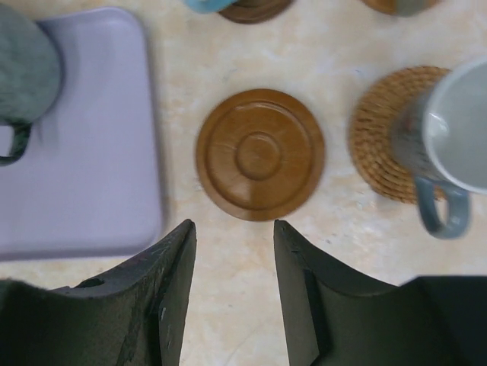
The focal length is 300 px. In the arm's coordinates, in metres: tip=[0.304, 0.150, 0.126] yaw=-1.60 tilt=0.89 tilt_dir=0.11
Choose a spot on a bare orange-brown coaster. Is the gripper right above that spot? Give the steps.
Bare orange-brown coaster: at (261, 144)
Where the gripper would land: (258, 209)
Error right in the picture: about 0.002 m
Error up in the picture: about 0.055 m
Picture right, in the arm's axes = (cos(yaw), sin(yaw)) = (cos(-1.60), sin(-1.60)) = (-0.029, -1.000)
Picture up, in the arm's axes = (-sin(yaw), cos(yaw)) = (1.000, -0.029)
Move = error right * picture right + error up * picture up = 0.002 * (-0.029, -1.000) + 0.055 * (1.000, -0.029) = (0.055, -0.004) m
Target = tip + move = (0.304, 0.150) + (0.055, -0.004) = (0.359, 0.146) m
Distance to move = sqrt(0.055^2 + (-0.004)^2) = 0.055 m
Lined up (within 0.02 m)? 0.055 >= 0.02, so no
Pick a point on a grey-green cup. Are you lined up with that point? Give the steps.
Grey-green cup: at (29, 57)
Where the gripper would land: (258, 209)
Error right in the picture: about -0.174 m
Error up in the picture: about 0.119 m
Picture right, in the arm's axes = (cos(yaw), sin(yaw)) = (cos(-1.60), sin(-1.60)) = (-0.029, -1.000)
Picture up, in the arm's axes = (-sin(yaw), cos(yaw)) = (1.000, -0.029)
Move = error right * picture right + error up * picture up = -0.174 * (-0.029, -1.000) + 0.119 * (1.000, -0.029) = (0.124, 0.171) m
Target = tip + move = (0.304, 0.150) + (0.124, 0.171) = (0.428, 0.321) m
Distance to move = sqrt(0.124^2 + 0.171^2) = 0.211 m
Lined up (within 0.02 m)? 0.211 >= 0.02, so no
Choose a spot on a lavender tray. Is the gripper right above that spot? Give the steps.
Lavender tray: at (81, 194)
Where the gripper would land: (258, 209)
Error right in the picture: about -0.169 m
Error up in the picture: about 0.011 m
Picture right, in the arm's axes = (cos(yaw), sin(yaw)) = (cos(-1.60), sin(-1.60)) = (-0.029, -1.000)
Picture up, in the arm's axes = (-sin(yaw), cos(yaw)) = (1.000, -0.029)
Move = error right * picture right + error up * picture up = -0.169 * (-0.029, -1.000) + 0.011 * (1.000, -0.029) = (0.016, 0.169) m
Target = tip + move = (0.304, 0.150) + (0.016, 0.169) = (0.320, 0.319) m
Distance to move = sqrt(0.016^2 + 0.169^2) = 0.170 m
Lined up (within 0.02 m)? 0.170 >= 0.02, so no
